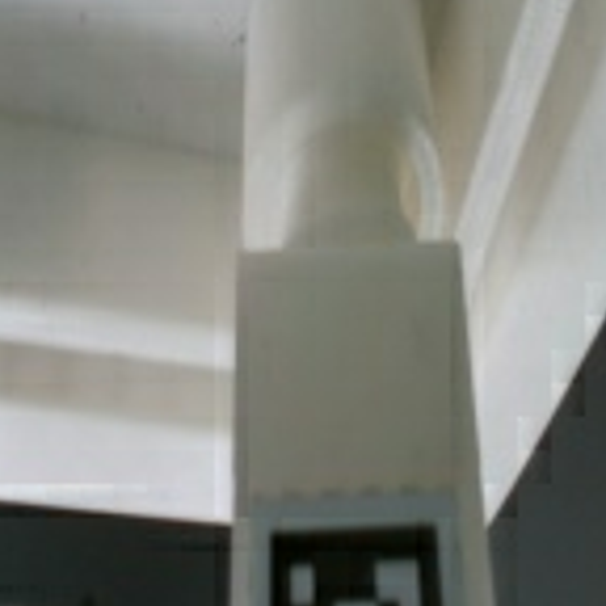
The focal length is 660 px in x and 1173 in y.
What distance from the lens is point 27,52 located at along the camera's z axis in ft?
0.41

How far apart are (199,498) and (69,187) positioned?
4.6 centimetres

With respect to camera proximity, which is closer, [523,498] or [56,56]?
[56,56]

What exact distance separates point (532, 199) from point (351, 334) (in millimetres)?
40

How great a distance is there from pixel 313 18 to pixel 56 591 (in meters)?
0.16

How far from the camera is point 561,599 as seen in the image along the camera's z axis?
0.24 metres

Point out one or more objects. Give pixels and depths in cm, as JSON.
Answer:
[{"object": "leg", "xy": [359, 477], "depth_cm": 8.1}]

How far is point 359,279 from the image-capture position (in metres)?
0.09

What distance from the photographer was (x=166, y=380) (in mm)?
133

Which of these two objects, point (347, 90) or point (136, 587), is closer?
point (347, 90)

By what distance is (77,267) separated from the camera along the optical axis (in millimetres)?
119

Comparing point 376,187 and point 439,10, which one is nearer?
point 376,187

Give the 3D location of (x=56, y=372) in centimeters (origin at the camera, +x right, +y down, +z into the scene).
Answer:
(-4.8, 0.8, 13.0)

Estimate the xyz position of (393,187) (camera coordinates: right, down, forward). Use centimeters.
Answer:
(1.3, -1.0, 9.8)

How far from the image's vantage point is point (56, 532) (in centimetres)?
20.2

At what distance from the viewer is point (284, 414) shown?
8.4cm

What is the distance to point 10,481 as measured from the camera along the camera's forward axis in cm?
13.9

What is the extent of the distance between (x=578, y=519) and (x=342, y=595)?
166mm
